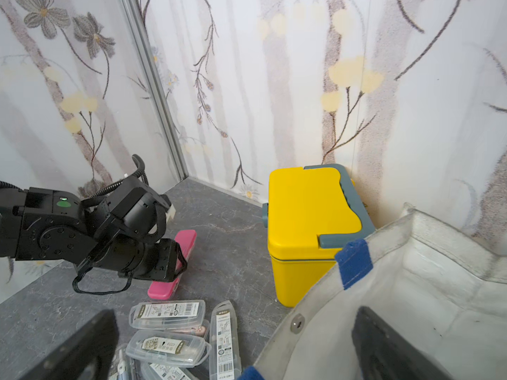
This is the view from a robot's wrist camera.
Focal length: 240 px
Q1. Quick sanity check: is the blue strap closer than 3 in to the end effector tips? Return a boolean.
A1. False

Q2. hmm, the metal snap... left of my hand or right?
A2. Right.

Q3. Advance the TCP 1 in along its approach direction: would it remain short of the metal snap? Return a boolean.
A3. True

